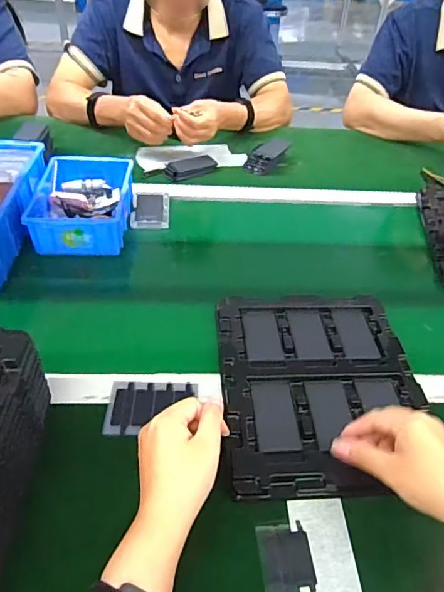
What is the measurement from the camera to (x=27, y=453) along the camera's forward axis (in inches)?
17.15

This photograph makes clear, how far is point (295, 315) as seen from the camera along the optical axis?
617 millimetres

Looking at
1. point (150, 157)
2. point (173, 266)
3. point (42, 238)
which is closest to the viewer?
point (42, 238)

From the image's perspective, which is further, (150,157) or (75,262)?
(150,157)

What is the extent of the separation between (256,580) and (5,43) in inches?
48.37

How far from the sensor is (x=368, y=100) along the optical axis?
3.607 feet

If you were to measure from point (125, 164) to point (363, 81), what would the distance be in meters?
0.641

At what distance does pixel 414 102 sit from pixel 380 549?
1.053m

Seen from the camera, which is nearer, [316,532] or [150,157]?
[316,532]

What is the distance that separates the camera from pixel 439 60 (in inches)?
43.76

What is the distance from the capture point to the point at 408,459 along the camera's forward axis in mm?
368

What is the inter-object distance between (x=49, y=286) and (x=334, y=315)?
16.54 inches

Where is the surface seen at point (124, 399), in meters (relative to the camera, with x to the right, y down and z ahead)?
(-0.104, 0.113, 0.516)

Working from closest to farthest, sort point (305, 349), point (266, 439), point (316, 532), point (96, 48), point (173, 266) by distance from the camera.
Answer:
point (316, 532)
point (266, 439)
point (305, 349)
point (173, 266)
point (96, 48)

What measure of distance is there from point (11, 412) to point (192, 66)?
3.269 feet

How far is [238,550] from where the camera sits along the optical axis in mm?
404

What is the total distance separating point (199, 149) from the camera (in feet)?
3.331

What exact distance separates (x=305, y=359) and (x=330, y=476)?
5.70 inches

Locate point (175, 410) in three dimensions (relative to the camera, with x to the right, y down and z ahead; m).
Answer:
(-0.038, 0.097, 0.401)

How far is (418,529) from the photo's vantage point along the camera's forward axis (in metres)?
0.411

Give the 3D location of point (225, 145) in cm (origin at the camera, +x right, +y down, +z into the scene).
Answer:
(0.9, -31.0, 101.3)

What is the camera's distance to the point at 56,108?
3.629 feet

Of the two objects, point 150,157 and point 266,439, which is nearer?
point 266,439
